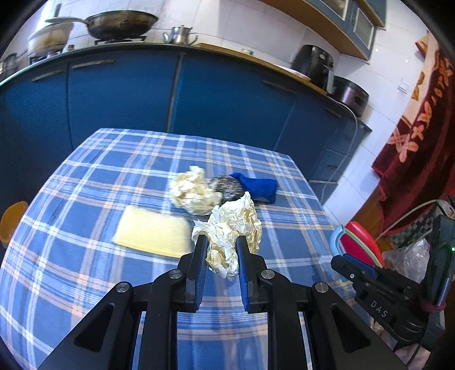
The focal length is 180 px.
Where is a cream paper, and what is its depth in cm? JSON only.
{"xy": [190, 193], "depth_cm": 21.7}
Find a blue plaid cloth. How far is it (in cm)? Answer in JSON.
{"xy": [127, 165], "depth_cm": 28.5}
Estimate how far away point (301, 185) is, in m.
0.384
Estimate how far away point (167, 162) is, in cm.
32.2
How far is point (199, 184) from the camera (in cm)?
23.0
